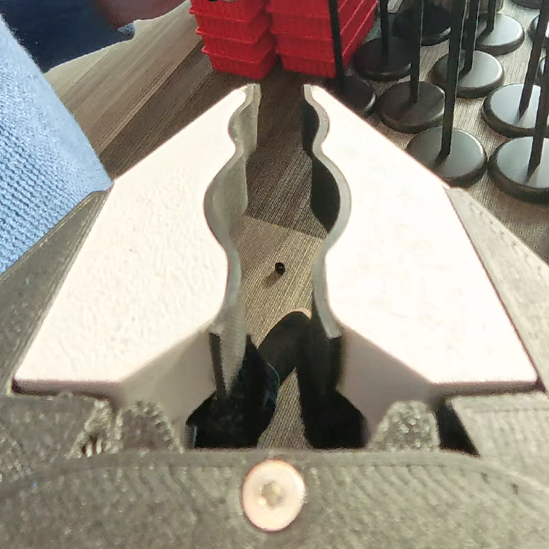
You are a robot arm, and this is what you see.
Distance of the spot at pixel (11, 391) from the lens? around 6.8 centimetres
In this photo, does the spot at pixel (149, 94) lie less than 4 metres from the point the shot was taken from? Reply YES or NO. YES
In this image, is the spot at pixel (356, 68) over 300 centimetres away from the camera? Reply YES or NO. NO
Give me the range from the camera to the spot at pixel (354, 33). around 179.0 centimetres
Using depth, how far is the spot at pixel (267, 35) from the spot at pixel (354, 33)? around 33.4 centimetres
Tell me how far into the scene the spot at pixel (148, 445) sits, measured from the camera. around 6.3 centimetres
